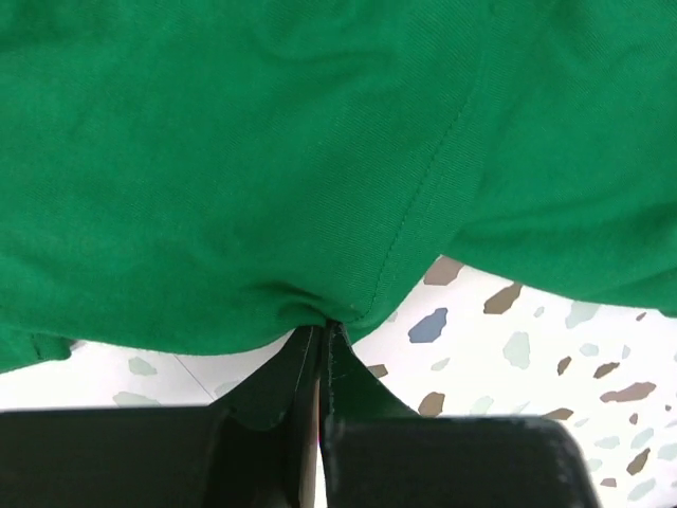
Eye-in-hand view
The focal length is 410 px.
Q1. please estimate depth for pixel x=527, y=399
Tell me briefly.
A1. Roughly 19.1 cm.

Q2. From pixel x=432, y=91, how far is pixel x=123, y=142? Tell me briefly.
A2. About 8.1 cm, straight-line.

Q3. nearer the camera? pixel x=655, y=102 or pixel x=181, y=19
Answer in a sentence.
A3. The closer one is pixel x=181, y=19.

Q4. Tell me the distance from the viewpoint to pixel x=123, y=142. Answer in a sentence.
A4. The depth is 10.6 cm.

Q5. Give me the direct distance from pixel x=607, y=221 to pixel x=655, y=102. Answer in a sentence.
A5. My estimate is 4.0 cm.

Q6. How far back from the lens is pixel x=432, y=91? Tell me briefly.
A6. Roughly 10.6 cm.

Q7. Could you work out the distance between pixel x=391, y=352 and pixel x=181, y=19? Answer in a sentence.
A7. That's roughly 12.9 cm.

Q8. Along the viewing direction, how far away is pixel x=607, y=221? Tell me briefly.
A8. 14.4 cm or so.

